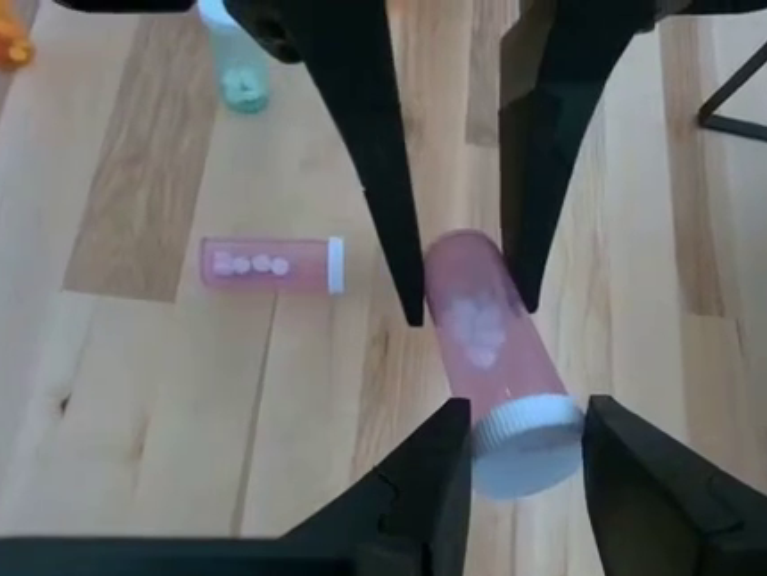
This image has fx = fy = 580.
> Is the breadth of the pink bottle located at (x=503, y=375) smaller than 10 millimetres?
nope
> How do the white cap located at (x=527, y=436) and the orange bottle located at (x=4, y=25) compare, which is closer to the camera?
the white cap
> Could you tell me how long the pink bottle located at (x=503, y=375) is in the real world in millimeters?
64 millimetres
